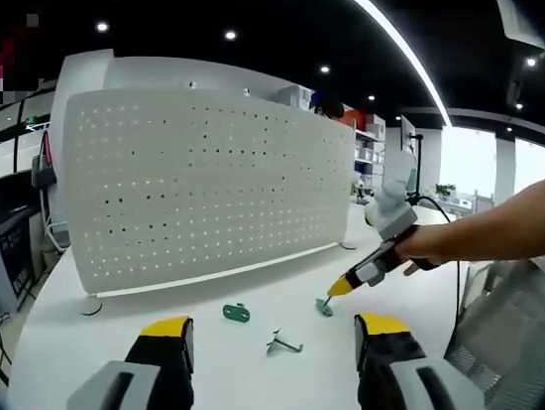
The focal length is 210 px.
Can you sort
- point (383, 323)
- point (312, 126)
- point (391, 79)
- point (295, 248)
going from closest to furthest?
point (383, 323), point (312, 126), point (295, 248), point (391, 79)

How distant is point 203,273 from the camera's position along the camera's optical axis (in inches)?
15.54

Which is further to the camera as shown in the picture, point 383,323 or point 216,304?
point 216,304

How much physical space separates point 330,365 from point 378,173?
4.931 m

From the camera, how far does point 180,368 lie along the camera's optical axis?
0.058 meters

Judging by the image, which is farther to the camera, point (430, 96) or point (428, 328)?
point (430, 96)

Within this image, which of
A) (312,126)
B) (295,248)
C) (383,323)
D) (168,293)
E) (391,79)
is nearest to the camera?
(383,323)

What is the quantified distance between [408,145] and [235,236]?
2155 mm

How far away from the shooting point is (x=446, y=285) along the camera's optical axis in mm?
354

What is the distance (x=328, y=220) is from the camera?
0.589 meters

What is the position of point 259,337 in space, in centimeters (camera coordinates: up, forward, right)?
(-18.5, 25.4, -1.9)

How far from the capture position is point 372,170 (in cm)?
423.9

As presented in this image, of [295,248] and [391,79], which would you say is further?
[391,79]

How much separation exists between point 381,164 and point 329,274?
15.680 ft

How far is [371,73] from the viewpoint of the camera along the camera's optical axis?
119.82 inches

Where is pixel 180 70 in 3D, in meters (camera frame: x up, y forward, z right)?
(1.875, 2.265, -1.248)

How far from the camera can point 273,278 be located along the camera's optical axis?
0.426 metres

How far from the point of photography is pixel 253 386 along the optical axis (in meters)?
0.168

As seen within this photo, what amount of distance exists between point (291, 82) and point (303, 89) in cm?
69.6

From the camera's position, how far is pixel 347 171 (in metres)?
0.600

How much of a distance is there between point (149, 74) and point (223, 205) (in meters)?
2.828

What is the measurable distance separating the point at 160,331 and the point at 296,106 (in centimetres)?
307.0

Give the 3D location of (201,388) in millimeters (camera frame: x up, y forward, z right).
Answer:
(-201, 155, -79)
